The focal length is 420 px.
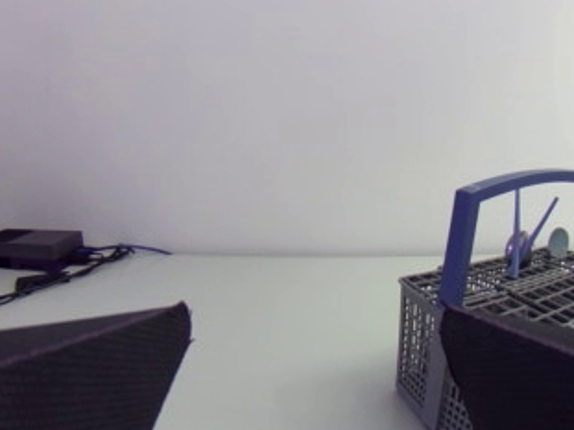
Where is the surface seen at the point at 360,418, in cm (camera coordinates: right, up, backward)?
(6.3, -18.1, -33.8)

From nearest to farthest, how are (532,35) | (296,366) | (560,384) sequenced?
(560,384) → (296,366) → (532,35)

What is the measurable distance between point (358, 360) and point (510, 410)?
392 mm

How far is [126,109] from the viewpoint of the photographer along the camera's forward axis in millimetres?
796

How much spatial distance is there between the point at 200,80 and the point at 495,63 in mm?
575

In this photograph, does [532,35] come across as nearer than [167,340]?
No

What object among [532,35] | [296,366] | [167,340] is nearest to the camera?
[167,340]

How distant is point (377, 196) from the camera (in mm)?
781

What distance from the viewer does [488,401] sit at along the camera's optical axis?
74 mm

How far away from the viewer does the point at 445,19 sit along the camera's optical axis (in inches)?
27.30

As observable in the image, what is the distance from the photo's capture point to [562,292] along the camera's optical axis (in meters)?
0.283

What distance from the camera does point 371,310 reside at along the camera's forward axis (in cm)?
56.0

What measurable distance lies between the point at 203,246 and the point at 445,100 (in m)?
0.555

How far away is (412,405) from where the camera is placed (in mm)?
341

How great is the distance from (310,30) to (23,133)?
2.273 ft

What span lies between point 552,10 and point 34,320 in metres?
1.086

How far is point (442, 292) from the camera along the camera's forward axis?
0.281m

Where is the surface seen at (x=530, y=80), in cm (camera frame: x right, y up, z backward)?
(47.8, 26.8, -69.7)

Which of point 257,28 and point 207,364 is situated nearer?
point 207,364

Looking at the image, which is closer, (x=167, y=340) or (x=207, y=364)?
(x=167, y=340)

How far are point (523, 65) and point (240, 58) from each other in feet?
1.822

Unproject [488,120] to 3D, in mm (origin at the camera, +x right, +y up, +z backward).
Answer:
(385, 182, -726)

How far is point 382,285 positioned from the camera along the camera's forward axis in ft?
2.131
